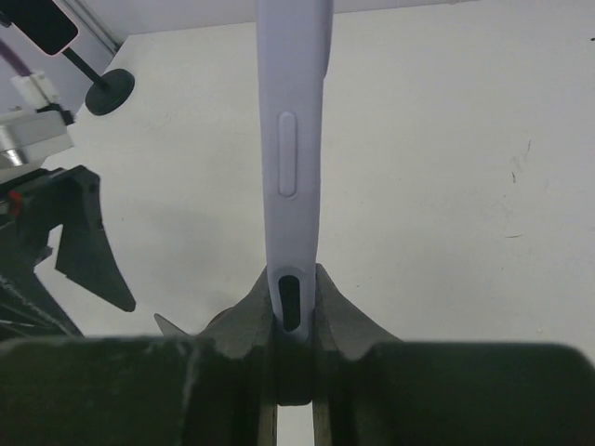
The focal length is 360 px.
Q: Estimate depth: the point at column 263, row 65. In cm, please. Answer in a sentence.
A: The point at column 263, row 65 appears at a camera distance of 6.4cm.
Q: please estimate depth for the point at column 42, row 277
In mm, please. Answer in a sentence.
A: From the lens, the point at column 42, row 277 is about 564mm away.
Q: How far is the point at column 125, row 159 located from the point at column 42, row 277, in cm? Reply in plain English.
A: Straight-line distance, the point at column 125, row 159 to the point at column 42, row 277: 23.0cm.
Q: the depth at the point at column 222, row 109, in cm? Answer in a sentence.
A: The range from the camera to the point at column 222, row 109 is 59.1cm.
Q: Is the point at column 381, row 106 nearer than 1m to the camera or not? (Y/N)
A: Y
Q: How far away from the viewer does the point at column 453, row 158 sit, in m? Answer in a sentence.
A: From the viewpoint of this photo, the point at column 453, row 158 is 0.413m away.
